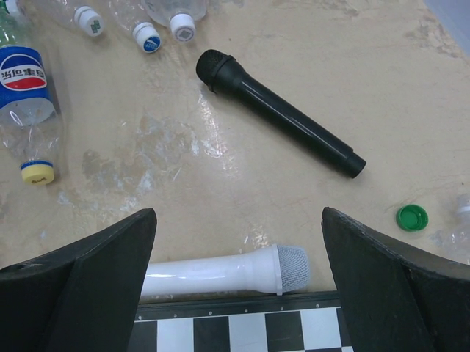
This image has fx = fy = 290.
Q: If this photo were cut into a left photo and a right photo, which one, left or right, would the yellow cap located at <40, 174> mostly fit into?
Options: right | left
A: left
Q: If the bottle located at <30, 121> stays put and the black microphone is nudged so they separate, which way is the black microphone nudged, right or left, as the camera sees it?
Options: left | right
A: right
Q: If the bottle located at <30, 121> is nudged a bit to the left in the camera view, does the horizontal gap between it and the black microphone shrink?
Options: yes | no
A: no
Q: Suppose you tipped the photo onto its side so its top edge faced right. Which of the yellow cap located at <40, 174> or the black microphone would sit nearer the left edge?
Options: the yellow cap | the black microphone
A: the yellow cap
